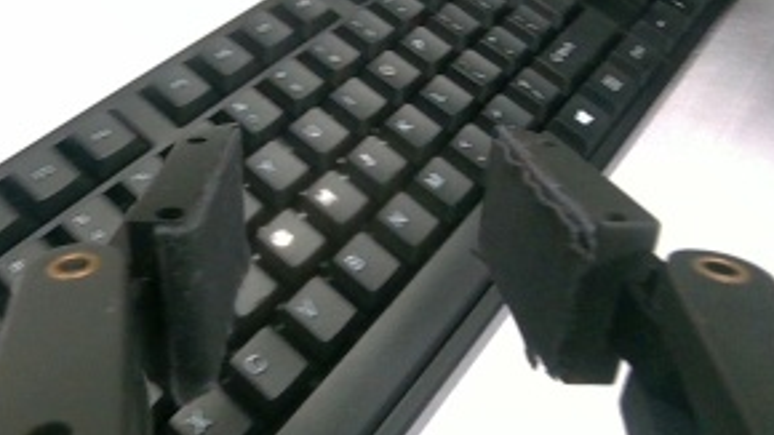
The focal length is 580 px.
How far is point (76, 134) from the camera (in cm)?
16.3
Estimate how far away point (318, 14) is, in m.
0.200
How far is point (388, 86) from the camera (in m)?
0.189
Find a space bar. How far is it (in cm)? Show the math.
Location: (332, 425)
Endpoints: (363, 338), (412, 379)
Span in the image = √((412 − 363)² + (379 − 338)²) = 64 px
Physical span ≈ 1.6 cm
Distance from the camera = focal length × physical span / span in the image = 580 × 1.6 / 64 = 14.5 cm
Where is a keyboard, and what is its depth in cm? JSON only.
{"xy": [519, 17], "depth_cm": 21.7}
